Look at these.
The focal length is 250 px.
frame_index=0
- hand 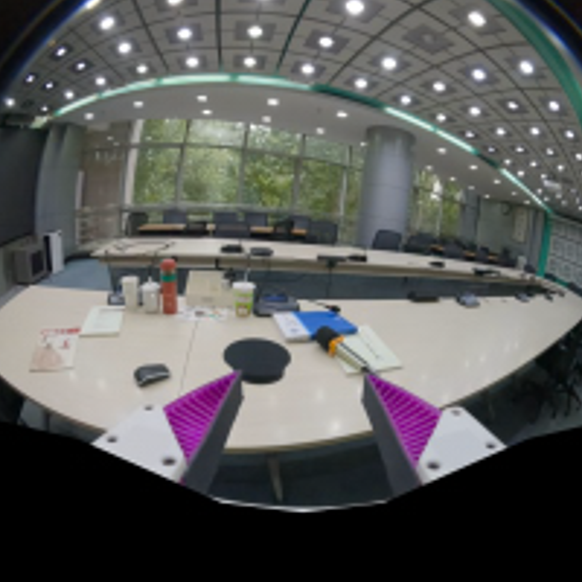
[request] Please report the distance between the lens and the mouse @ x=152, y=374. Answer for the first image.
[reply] I'd estimate 0.58 m.
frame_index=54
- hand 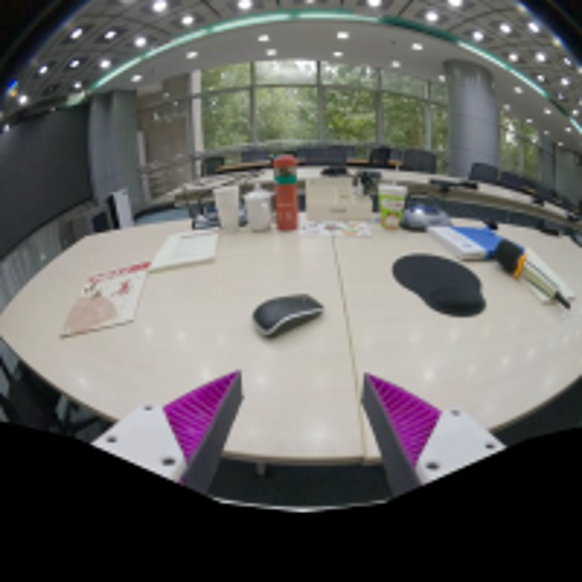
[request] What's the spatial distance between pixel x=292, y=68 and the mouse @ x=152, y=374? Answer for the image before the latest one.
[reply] I get 3.64 m.
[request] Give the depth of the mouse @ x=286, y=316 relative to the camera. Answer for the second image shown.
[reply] 0.37 m.
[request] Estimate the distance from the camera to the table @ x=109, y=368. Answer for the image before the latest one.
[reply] Depth: 0.58 m.
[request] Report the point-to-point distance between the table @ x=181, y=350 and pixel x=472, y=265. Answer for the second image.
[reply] Looks like 0.65 m.
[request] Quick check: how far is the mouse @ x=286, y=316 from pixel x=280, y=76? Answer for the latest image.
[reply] Around 5.60 m.
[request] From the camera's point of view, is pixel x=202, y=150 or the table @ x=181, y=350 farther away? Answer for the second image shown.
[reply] Pixel x=202, y=150.
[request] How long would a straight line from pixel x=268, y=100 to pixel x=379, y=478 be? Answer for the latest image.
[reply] 5.85 m or so.
